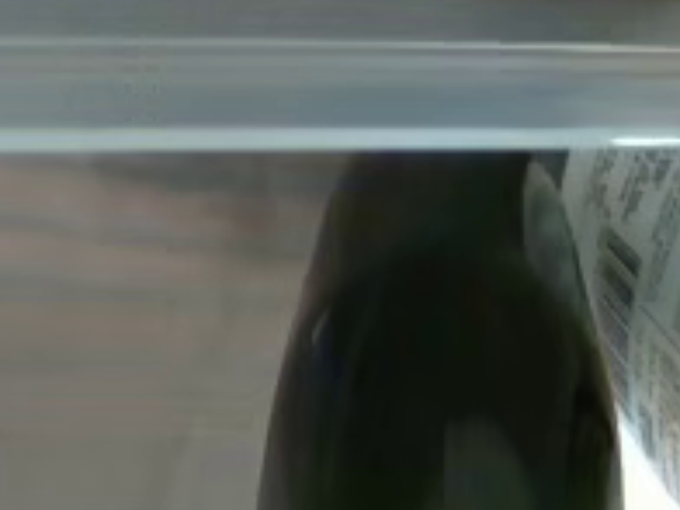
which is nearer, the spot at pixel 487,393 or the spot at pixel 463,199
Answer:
The spot at pixel 487,393
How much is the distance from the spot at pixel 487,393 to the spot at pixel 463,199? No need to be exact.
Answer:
3 centimetres
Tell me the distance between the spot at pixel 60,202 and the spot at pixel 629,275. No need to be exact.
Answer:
9 centimetres
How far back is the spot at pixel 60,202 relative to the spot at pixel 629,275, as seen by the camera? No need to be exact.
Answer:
3 centimetres
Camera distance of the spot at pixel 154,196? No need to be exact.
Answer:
18 centimetres
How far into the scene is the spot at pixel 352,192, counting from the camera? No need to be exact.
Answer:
13 centimetres
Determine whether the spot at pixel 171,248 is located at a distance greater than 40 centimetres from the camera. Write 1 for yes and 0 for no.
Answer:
0
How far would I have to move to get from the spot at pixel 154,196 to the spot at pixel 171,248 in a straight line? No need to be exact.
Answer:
1 centimetre
